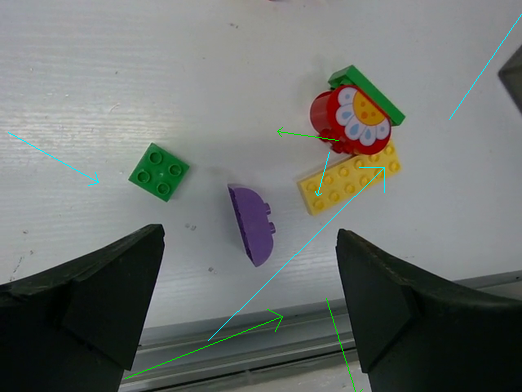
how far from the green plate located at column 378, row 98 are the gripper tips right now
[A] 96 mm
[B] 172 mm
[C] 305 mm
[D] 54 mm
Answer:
B
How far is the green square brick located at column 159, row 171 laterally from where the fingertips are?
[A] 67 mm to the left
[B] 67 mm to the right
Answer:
A
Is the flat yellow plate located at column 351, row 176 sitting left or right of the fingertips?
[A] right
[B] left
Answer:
A
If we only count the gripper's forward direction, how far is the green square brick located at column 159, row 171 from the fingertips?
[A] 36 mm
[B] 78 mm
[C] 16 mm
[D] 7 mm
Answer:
B
